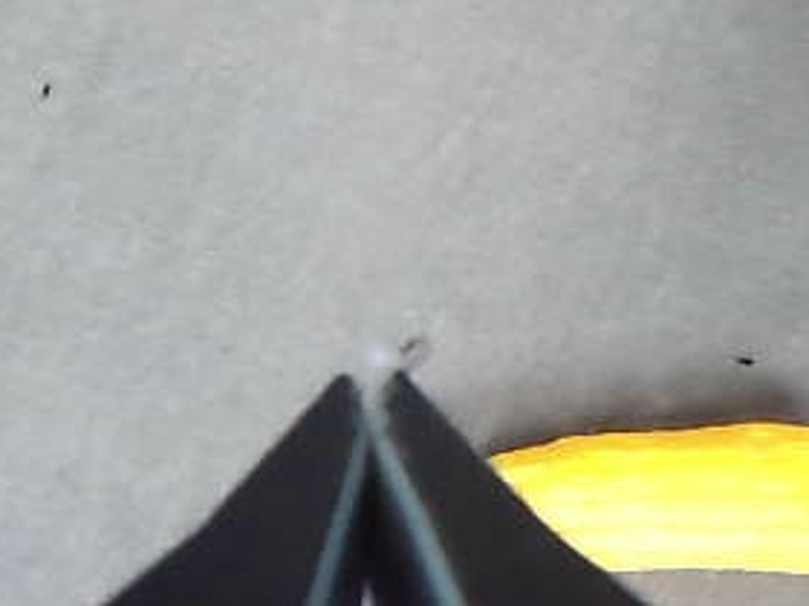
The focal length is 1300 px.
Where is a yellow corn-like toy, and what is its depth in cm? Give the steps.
Pixel: (741, 497)
Edge pixels: (690, 431), (690, 567)
Apparent span = 567 - 431 = 136 px
True span ~ 4.0 cm
Distance = focal length * true span / apparent span = 1300 * 4.0 / 136 = 38.2 cm
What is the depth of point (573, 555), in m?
0.094
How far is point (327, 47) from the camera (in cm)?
44.1
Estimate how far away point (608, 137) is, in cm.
44.5
